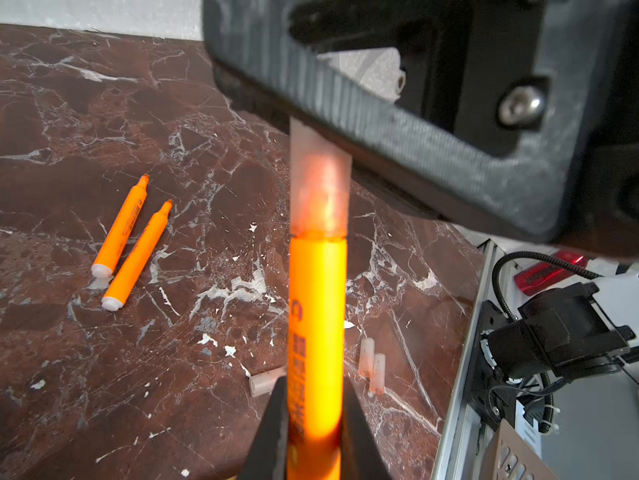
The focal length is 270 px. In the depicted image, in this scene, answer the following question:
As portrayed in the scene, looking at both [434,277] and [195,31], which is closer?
[434,277]

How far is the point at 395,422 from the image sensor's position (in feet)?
0.93

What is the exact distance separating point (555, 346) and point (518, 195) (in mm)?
355

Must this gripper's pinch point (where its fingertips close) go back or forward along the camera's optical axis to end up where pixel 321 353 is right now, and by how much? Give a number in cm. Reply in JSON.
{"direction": "back", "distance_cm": 2.8}

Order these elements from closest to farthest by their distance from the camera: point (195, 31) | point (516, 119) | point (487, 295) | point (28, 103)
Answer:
point (516, 119), point (28, 103), point (487, 295), point (195, 31)

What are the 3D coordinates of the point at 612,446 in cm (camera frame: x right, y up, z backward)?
(44.5, -29.3, -41.6)

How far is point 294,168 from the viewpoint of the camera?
63 mm

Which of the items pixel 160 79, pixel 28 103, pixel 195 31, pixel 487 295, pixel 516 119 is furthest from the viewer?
pixel 195 31

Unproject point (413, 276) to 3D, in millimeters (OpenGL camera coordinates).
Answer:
(151, -55, -432)

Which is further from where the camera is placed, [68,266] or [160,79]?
[160,79]

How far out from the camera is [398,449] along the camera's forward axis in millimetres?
268

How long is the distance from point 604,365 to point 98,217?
532mm

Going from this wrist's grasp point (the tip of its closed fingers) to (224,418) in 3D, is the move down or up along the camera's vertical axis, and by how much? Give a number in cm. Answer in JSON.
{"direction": "down", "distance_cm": 8.4}

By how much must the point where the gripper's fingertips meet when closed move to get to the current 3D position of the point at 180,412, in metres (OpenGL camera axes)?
(-0.105, -0.074, -0.112)

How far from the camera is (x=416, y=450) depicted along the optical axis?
276 mm

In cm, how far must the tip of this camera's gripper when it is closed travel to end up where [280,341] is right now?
18.9

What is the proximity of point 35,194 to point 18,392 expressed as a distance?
16.3 cm

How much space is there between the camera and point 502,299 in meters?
0.47

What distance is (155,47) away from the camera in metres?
0.46

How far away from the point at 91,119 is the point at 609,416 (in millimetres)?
872

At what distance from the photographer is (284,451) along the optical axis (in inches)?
2.41

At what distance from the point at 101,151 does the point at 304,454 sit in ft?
1.20

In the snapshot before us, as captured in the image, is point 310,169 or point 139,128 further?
point 139,128

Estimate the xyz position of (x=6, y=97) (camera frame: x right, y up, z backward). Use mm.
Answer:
(-336, 142, -282)

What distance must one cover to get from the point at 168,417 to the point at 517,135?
257mm

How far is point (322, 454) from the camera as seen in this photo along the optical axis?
67mm

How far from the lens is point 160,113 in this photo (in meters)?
0.38
